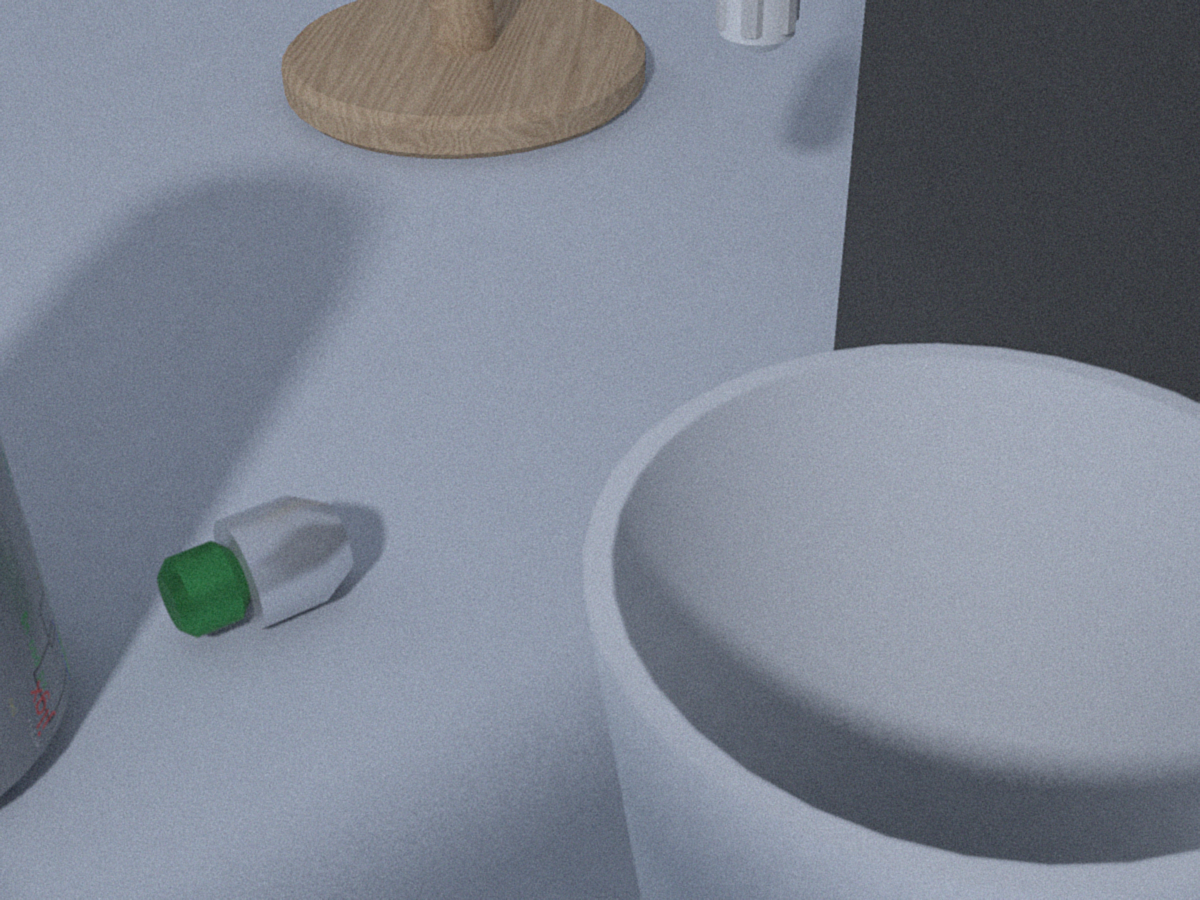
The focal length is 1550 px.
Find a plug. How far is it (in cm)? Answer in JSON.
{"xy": [257, 567], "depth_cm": 29.0}
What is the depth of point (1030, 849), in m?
0.220
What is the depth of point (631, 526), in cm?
17.2
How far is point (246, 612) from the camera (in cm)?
30.5
